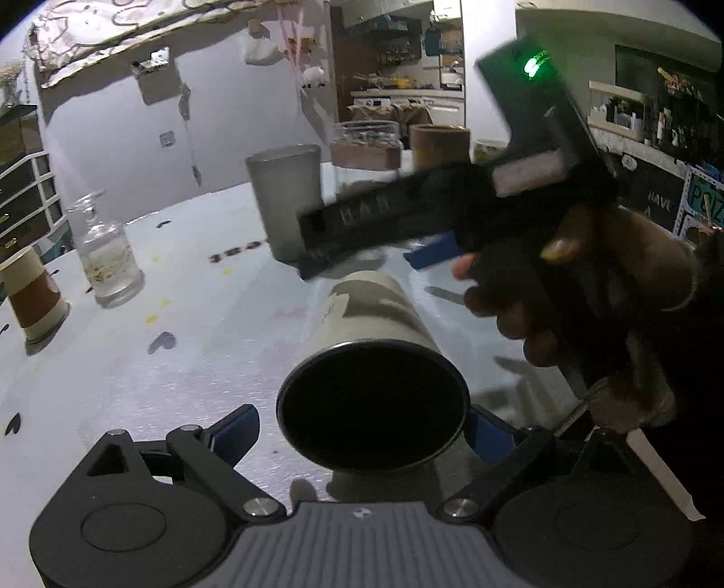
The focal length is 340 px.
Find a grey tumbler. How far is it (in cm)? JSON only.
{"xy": [285, 199], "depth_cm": 29.7}
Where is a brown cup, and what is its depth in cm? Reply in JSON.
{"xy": [441, 145], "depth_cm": 32.2}
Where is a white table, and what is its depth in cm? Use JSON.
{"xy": [190, 362], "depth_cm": 23.5}
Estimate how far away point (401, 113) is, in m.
1.221
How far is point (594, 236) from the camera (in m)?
0.104
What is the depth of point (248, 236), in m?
0.406
